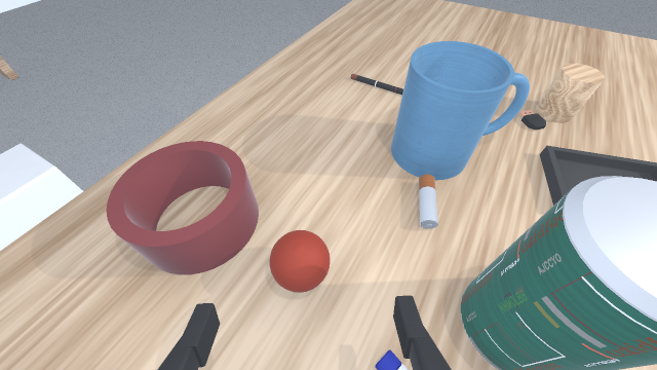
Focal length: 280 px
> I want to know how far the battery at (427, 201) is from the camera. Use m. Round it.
0.24 m.
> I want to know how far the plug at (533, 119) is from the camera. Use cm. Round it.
32 cm.
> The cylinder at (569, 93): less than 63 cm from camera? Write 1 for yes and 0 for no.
1
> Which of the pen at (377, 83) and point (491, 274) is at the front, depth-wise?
Point (491, 274).
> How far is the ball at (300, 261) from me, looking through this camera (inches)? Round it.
7 in.
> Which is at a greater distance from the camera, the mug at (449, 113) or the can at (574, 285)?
The mug.
